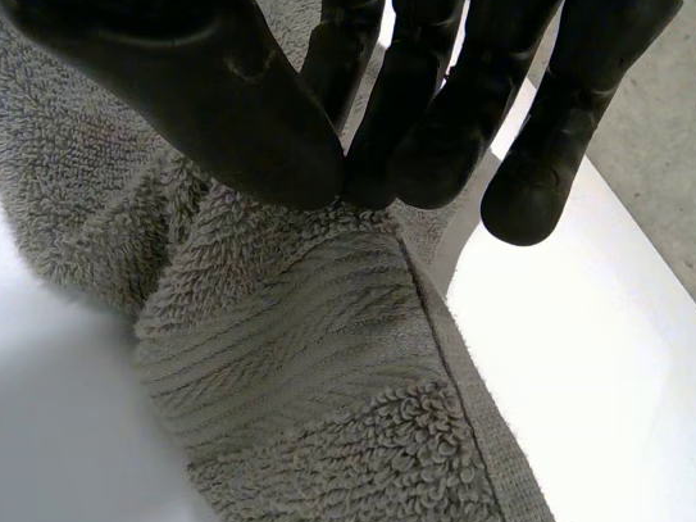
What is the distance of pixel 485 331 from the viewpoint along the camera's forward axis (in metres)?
0.28

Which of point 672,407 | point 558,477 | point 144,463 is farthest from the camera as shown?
point 672,407

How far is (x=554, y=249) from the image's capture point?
1.283 ft

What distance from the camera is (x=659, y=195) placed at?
554mm

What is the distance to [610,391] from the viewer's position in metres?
0.33

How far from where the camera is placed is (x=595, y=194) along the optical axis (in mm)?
532

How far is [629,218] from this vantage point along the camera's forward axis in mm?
568

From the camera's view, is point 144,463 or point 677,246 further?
point 677,246

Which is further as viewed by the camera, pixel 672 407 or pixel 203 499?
pixel 672 407

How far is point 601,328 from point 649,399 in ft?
0.19

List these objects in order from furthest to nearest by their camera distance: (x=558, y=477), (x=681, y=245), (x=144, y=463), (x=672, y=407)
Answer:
1. (x=681, y=245)
2. (x=672, y=407)
3. (x=558, y=477)
4. (x=144, y=463)

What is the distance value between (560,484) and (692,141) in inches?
17.32

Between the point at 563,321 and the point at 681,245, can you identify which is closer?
the point at 563,321

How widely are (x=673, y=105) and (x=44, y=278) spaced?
1.967ft

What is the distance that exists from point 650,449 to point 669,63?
16.02 inches

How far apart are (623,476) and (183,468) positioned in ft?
0.86

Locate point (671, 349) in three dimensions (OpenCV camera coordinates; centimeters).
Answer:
(28.2, 7.7, 43.2)

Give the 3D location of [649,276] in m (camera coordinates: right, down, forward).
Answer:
(0.304, 0.016, 0.499)

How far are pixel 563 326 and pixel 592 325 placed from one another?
0.04 metres

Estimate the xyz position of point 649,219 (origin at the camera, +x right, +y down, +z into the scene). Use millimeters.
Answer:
(346, -47, 566)

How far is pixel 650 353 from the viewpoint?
0.40 meters

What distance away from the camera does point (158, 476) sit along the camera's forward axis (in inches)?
5.66

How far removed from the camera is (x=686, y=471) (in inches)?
13.52
